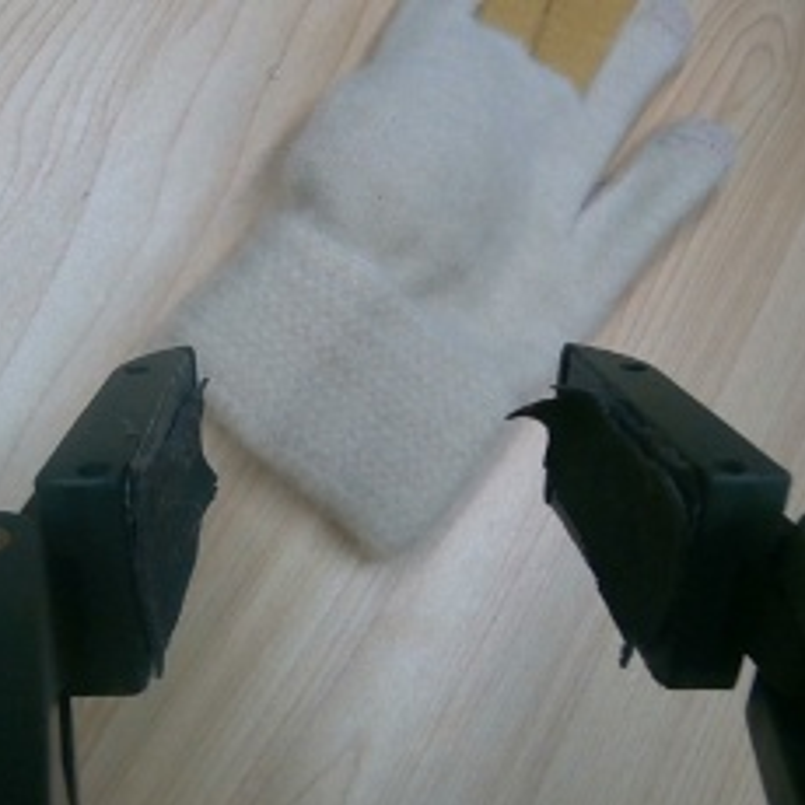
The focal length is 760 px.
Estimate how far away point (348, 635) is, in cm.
17.5
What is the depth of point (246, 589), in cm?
17.2
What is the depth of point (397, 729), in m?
0.172
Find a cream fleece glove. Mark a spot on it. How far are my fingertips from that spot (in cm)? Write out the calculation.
Where the fingertips would meet: pixel (363, 387), depth ≈ 10.8 cm
Cream fleece glove: pixel (446, 253), depth ≈ 17.9 cm
Ahead = object depth - fingertip depth = 17.9 - 10.8 = 7.1 cm
Right of the fingertips ≈ 2.3 cm
Down from the fingertips ≈ -3.5 cm
Straight-line distance = √(ahead² + right² + down²) = √(7.1² + 2.3² + (-3.5)²) = 8.2 cm
